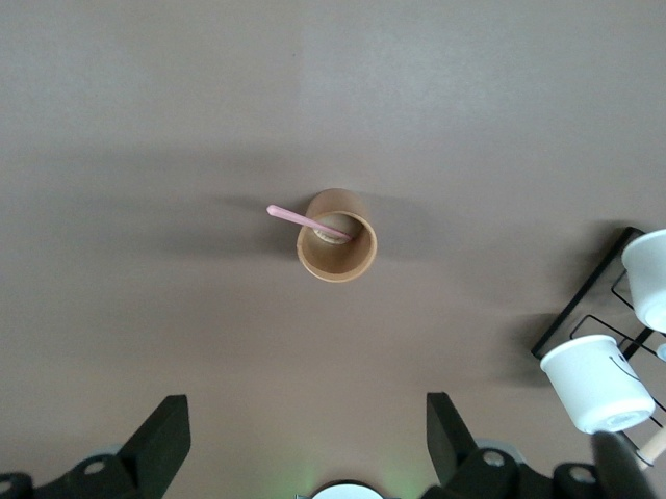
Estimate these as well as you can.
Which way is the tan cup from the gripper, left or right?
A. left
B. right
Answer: B
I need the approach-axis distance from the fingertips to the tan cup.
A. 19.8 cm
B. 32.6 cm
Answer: B
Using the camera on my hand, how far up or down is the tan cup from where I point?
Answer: up 1.1 cm
